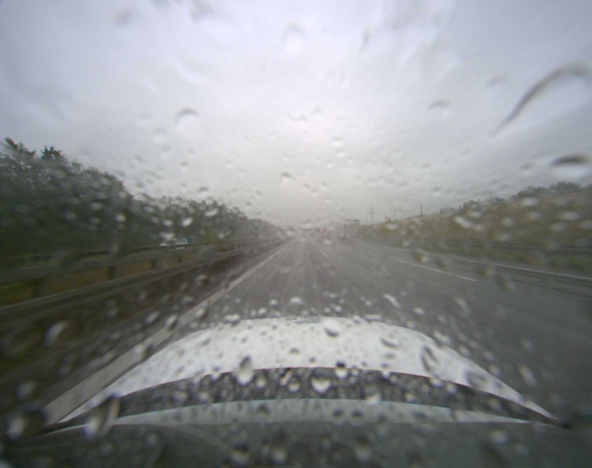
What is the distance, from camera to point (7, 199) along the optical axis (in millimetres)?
22248

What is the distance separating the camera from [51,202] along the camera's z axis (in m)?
25.8

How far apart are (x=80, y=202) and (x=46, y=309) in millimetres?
37127

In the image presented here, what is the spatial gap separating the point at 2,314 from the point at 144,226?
147ft

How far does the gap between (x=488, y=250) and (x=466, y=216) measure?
14.4 meters

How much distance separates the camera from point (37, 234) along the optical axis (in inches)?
954

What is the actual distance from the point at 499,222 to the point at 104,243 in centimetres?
4848

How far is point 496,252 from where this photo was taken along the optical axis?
14796mm

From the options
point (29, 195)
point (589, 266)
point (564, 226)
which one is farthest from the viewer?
point (29, 195)

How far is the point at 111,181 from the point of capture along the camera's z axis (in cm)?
3514

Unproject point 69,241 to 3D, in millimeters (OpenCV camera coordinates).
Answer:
(-27934, 1040, 26854)

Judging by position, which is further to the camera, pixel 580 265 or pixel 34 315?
pixel 580 265

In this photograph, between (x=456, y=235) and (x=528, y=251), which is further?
(x=456, y=235)

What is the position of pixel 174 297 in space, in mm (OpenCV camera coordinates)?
(-3318, 1693, 5866)

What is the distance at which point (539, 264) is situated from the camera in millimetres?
11325

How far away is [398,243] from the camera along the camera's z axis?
1136 inches

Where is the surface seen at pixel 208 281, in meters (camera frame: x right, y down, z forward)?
(-3.19, 1.67, 7.74)

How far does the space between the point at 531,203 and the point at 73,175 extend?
5114 centimetres

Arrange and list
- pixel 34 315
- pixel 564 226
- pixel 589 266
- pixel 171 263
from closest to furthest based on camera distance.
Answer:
pixel 34 315
pixel 171 263
pixel 589 266
pixel 564 226

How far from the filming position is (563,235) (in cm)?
1269

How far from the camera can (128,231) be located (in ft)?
123

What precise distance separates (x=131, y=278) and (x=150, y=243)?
44.2 meters

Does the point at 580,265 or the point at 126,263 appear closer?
the point at 126,263
